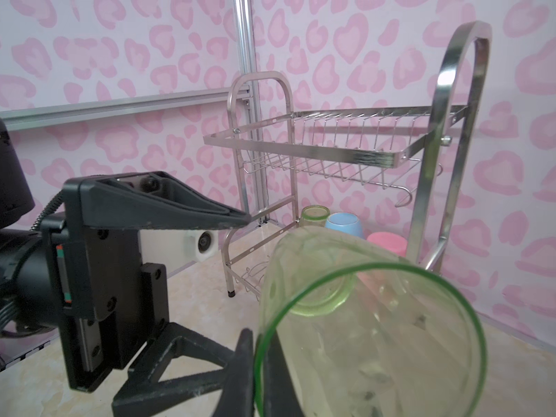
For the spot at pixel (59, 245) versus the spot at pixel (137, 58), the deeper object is the spot at pixel (137, 58).
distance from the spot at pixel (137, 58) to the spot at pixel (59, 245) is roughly 54.5 cm
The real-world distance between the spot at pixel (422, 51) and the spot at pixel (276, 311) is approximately 49.8 cm.
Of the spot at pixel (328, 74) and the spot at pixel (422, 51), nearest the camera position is the spot at pixel (422, 51).
